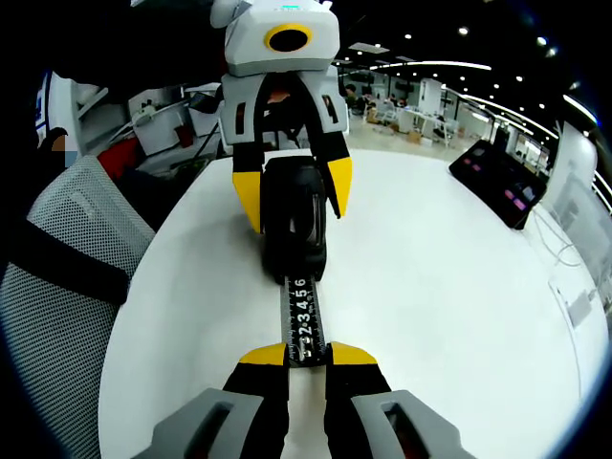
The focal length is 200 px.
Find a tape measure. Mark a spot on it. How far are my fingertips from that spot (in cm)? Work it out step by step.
Where the fingertips would meet: pixel (313, 336), depth ~ 12.5 cm
Tape measure: pixel (304, 338), depth ~ 12.1 cm
Forward = object depth - fingertip depth = 12.1 - 12.5 = -0.4 cm
Right of the fingertips ~ -0.6 cm
Down from the fingertips ~ -0.1 cm
Total distance = sqrt(forward**2 + right**2 + down**2) = sqrt((-0.4)**2 + (-0.6)**2 + (-0.1)**2) = 0.7 cm
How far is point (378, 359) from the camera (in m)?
0.117
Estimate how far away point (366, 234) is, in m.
0.209
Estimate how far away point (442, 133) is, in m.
3.074
